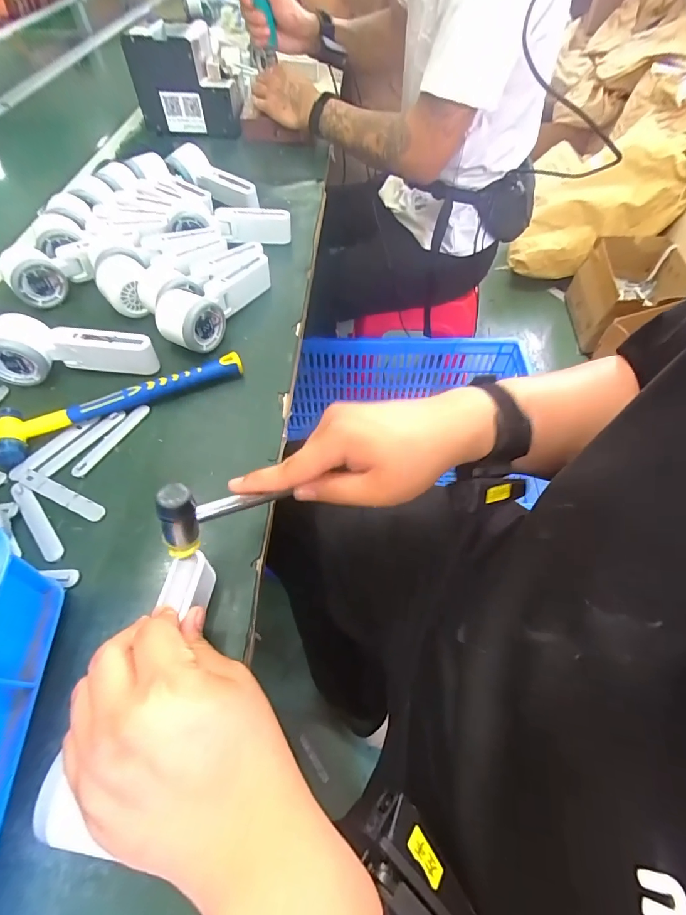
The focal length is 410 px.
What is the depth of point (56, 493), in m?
0.368
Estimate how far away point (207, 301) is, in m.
0.459
